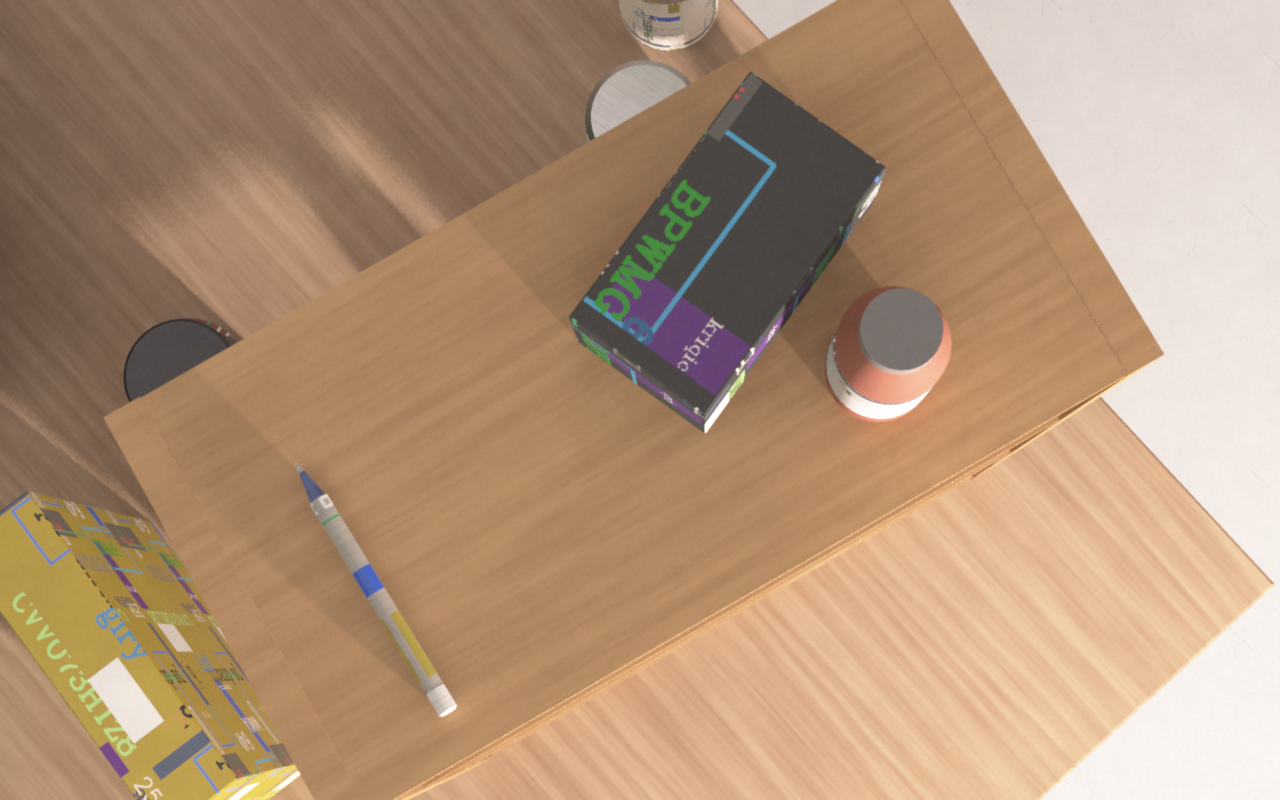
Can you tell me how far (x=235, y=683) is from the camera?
1446 mm

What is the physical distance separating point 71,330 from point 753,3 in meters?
0.946

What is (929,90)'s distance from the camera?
1000mm

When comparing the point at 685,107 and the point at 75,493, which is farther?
the point at 75,493

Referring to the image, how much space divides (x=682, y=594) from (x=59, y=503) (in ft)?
1.630

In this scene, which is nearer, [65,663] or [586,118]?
[65,663]

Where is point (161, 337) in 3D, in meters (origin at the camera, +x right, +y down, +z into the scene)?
(-0.291, -0.038, 1.455)

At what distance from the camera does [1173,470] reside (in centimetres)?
226.7

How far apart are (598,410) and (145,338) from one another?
547 millimetres

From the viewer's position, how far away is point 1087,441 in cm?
156.5

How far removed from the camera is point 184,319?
145.7cm

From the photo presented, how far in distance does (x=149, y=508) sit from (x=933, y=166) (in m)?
0.750

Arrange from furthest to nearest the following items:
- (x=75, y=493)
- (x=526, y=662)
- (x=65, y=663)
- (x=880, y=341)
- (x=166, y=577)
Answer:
(x=75, y=493) → (x=166, y=577) → (x=65, y=663) → (x=526, y=662) → (x=880, y=341)

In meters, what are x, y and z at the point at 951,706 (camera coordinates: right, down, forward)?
(0.201, 0.198, 1.549)

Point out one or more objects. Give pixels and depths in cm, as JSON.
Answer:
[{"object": "box", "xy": [727, 252], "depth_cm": 91.9}]

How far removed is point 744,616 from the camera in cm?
155.8

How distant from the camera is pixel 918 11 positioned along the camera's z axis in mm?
1003

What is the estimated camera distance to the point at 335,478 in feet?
3.244
